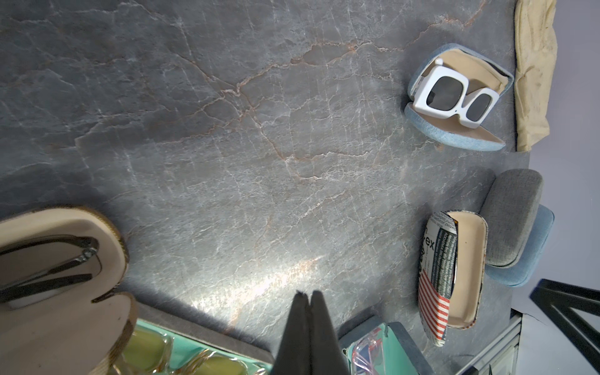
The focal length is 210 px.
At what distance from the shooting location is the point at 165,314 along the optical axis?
0.159 meters

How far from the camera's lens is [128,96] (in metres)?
0.138

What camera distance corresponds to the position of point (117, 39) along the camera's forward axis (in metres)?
0.132

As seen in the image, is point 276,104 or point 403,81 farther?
point 403,81

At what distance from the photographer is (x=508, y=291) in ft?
1.523

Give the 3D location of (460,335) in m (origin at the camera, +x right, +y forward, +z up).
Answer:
(0.292, 0.385, -0.259)

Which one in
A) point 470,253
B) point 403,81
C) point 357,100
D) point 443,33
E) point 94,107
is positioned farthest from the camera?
point 470,253

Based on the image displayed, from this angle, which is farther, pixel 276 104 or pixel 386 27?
pixel 386 27

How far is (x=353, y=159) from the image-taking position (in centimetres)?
22.6

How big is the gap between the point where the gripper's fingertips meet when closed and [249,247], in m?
0.103

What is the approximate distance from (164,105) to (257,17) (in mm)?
97

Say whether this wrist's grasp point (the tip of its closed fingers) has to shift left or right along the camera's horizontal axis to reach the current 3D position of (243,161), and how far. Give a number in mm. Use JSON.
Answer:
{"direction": "left", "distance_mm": 49}

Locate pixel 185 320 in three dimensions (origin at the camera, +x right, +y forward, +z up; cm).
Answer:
(-9.3, 16.8, -10.2)

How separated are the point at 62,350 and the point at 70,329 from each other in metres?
0.014

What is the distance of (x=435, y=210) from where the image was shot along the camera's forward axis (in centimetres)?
30.3

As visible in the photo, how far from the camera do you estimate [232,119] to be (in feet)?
0.551

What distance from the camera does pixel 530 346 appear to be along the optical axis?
52.7 cm

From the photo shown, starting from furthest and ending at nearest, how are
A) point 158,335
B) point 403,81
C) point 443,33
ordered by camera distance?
point 443,33
point 403,81
point 158,335

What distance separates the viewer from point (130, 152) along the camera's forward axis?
142 mm

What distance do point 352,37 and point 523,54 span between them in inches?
14.09

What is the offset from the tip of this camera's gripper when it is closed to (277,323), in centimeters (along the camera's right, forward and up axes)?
(-2.4, 11.4, -7.9)

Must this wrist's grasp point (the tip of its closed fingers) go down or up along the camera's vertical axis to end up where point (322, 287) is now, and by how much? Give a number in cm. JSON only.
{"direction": "down", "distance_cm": 5.4}

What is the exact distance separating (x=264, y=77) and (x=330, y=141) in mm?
81

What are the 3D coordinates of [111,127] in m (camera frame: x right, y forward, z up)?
(-0.124, 0.136, 0.035)

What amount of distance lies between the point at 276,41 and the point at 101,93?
12.8cm

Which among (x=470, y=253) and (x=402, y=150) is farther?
(x=470, y=253)

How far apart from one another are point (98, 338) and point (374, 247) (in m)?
0.243
